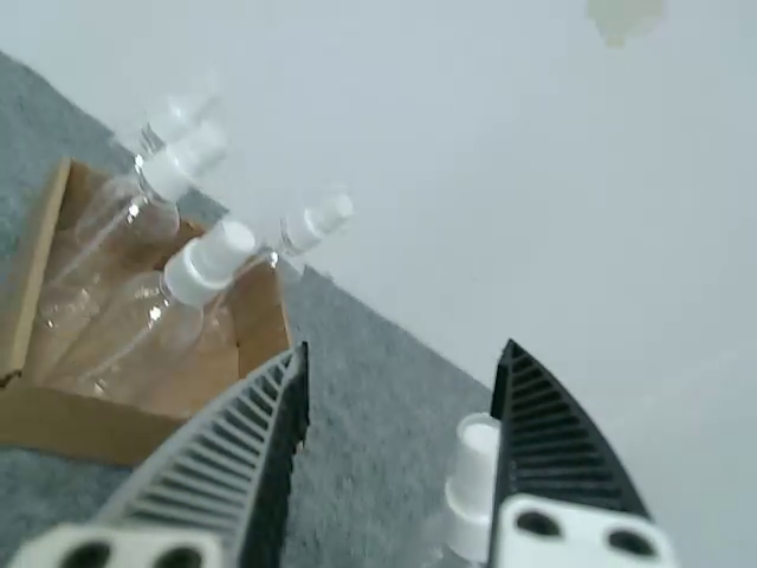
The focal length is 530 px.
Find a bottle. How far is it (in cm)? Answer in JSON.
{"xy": [148, 326], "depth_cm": 24.3}
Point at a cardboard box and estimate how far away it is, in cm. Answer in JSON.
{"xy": [43, 419], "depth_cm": 21.7}
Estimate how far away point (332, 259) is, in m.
0.537
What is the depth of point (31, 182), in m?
0.312
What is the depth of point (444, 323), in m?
0.597
